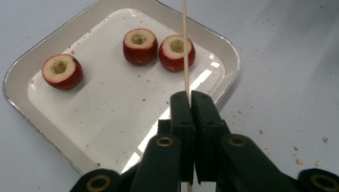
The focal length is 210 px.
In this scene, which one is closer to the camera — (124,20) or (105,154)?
(105,154)

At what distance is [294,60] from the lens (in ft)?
0.62

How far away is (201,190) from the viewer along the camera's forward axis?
138 millimetres

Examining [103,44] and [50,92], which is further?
[103,44]

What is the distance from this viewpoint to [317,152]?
0.15 m

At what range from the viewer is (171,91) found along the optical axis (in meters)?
0.17

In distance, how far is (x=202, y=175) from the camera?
76 millimetres

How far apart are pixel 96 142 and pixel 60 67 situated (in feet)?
0.23

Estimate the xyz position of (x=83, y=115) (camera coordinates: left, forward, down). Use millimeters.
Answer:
(69, 164, 15)

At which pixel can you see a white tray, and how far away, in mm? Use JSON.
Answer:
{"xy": [26, 68], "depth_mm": 174}

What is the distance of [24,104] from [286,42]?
0.785 feet

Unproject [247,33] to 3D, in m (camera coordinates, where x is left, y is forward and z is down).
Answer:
(-0.078, 0.205, -0.061)

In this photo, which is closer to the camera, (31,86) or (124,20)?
(31,86)

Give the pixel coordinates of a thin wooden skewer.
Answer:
[185, 39]

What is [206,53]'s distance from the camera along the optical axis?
0.19 metres

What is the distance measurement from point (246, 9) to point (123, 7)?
131mm

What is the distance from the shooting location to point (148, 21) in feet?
0.68

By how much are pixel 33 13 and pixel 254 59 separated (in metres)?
0.23

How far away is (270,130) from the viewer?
0.527 ft
